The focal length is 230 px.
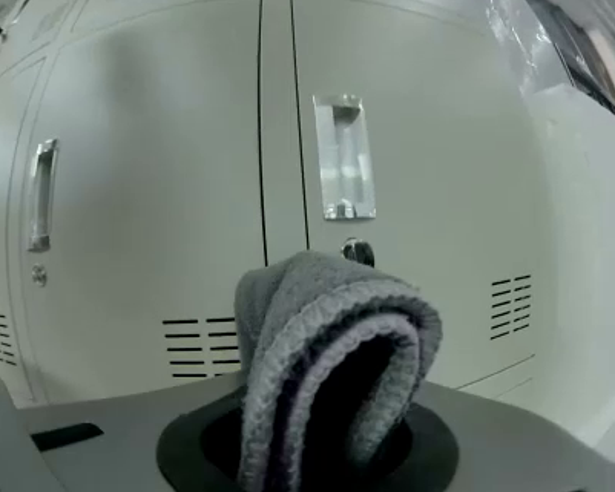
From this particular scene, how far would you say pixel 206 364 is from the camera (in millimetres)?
158

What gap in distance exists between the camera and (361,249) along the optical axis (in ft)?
0.548

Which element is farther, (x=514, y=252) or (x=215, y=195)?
(x=514, y=252)

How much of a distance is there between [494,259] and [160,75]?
0.355 metres

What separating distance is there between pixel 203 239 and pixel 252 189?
2.05 inches

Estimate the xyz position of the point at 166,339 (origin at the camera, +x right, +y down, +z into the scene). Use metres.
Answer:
(-0.109, 0.072, 0.156)

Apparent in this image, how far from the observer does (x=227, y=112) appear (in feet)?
0.549

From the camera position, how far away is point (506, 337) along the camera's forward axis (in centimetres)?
18.5

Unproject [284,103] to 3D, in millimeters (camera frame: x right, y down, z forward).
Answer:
(-19, -117, 172)

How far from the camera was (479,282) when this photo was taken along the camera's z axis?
18.3 cm

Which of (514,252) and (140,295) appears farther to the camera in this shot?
(514,252)

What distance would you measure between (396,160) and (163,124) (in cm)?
19.6

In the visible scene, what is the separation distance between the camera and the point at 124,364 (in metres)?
0.151

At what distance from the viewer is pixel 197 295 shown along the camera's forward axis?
6.30 inches

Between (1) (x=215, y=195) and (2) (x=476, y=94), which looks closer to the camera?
(1) (x=215, y=195)

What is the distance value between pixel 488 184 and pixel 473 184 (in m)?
0.022

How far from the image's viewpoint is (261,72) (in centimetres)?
17.1

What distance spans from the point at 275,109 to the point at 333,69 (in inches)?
2.69

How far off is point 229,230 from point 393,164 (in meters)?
0.140

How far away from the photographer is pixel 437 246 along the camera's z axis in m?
0.180

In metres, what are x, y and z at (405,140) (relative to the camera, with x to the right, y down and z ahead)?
(0.084, -0.091, 0.181)
